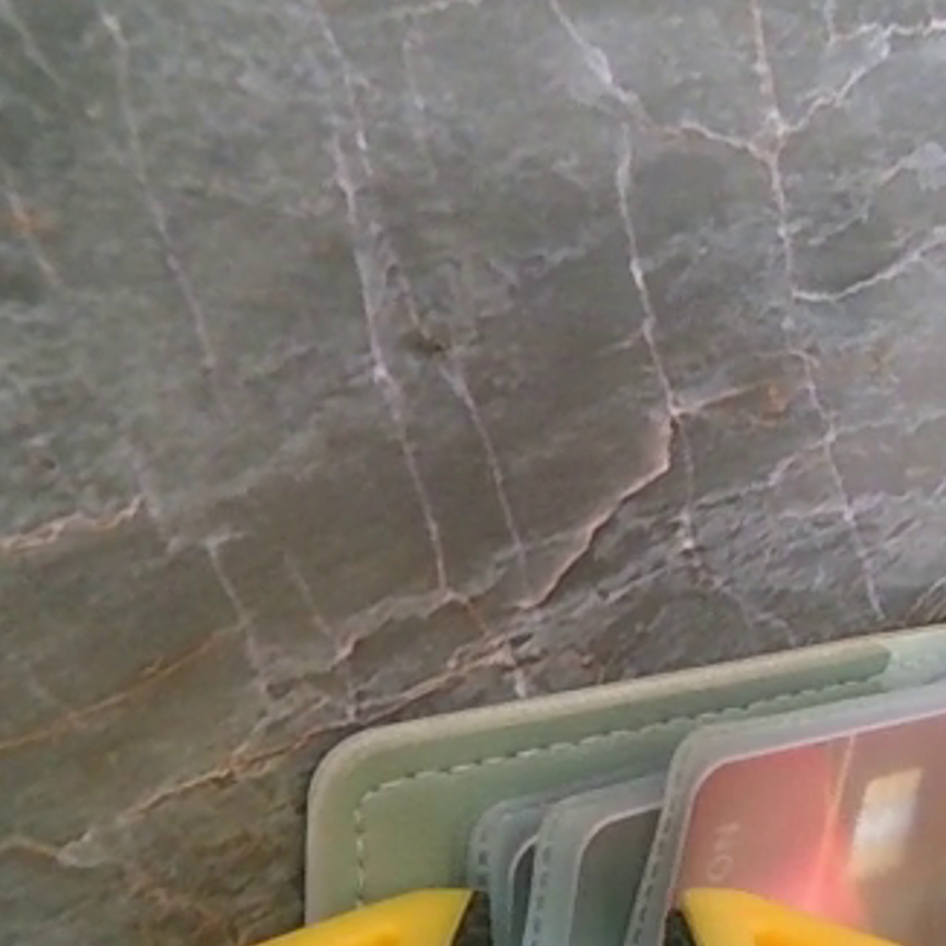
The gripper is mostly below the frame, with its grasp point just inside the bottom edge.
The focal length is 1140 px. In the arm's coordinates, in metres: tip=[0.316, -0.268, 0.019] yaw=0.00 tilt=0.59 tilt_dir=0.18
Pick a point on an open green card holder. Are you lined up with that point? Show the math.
Open green card holder: pixel (407, 802)
Spot straight below the gripper: (573, 939)
Offset right in the picture ≈ -0.011 m
Offset up in the picture ≈ 0.013 m
Picture right, in the arm's axes = (cos(yaw), sin(yaw)) = (cos(0.00), sin(0.00)) = (1.000, 0.000)
Picture up, in the arm's axes = (-sin(yaw), cos(yaw)) = (0.000, 1.000)
Move = offset right · picture right + offset up · picture up = -0.011 · (1.000, 0.000) + 0.013 · (0.000, 1.000) = (-0.011, 0.013) m
New position = tip + move = (0.316, -0.268) + (-0.011, 0.013) = (0.305, -0.255) m
Length of the move = √((-0.011)² + 0.013²) = 0.017 m
Lined up (within 0.02 m)? 0.017 < 0.02, so yes
